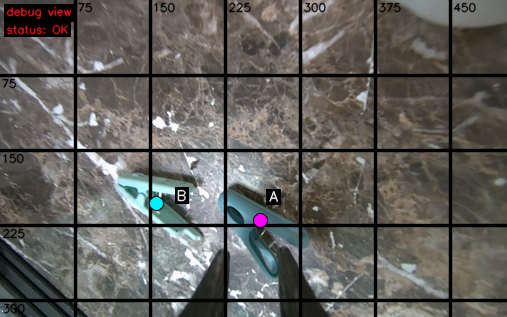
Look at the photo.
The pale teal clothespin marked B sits 8.0 centimetres from the gripper's fingertips.
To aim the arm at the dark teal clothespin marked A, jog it 0.4 centimetres right and 1.2 centimetres up.
